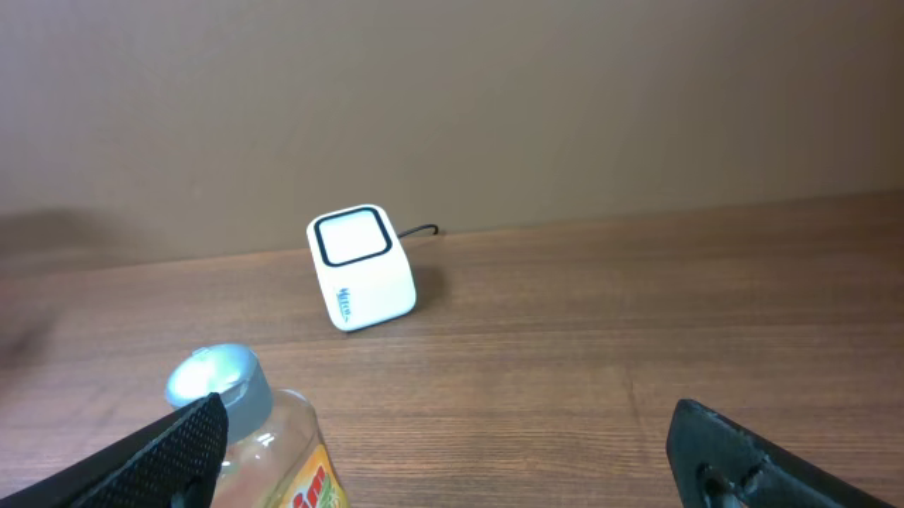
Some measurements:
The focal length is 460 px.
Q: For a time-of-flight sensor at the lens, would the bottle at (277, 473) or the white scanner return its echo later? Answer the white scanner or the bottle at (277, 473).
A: The white scanner.
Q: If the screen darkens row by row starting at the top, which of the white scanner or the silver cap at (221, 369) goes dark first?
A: The white scanner.
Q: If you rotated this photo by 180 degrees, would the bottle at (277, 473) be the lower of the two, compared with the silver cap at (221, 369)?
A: No.
